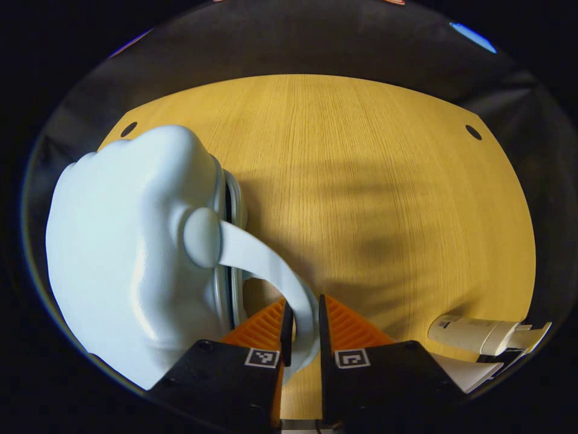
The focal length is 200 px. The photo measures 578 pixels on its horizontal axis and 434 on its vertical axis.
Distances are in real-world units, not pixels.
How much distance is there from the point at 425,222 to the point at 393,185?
71mm

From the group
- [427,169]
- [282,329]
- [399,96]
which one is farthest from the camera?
[399,96]

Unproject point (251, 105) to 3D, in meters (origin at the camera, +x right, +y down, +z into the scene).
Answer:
(-0.071, -0.224, 0.285)

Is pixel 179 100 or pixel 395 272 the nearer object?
pixel 395 272

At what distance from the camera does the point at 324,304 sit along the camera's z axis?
0.380 ft

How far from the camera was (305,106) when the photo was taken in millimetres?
275

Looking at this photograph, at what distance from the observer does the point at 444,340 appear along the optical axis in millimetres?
111

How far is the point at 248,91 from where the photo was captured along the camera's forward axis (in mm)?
301

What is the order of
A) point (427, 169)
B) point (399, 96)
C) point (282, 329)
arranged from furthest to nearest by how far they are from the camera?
point (399, 96) > point (427, 169) > point (282, 329)

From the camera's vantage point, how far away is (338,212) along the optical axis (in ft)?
0.70

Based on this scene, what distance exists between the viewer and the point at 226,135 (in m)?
0.26

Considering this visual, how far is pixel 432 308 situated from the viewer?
0.538 ft

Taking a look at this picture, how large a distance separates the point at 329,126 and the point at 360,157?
7.5 cm

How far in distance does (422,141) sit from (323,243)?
26.2 cm

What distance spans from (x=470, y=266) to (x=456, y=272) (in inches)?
1.37

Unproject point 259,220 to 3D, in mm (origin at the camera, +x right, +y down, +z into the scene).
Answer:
(-33, 4, 215)

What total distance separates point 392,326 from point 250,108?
1.378 feet

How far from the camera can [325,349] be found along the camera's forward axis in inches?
2.74

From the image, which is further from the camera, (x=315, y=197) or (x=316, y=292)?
(x=315, y=197)

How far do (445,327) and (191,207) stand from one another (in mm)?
271

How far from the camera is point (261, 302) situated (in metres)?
0.18

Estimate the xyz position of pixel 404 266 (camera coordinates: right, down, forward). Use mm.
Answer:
(133, 65, 187)

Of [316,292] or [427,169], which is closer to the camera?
[316,292]
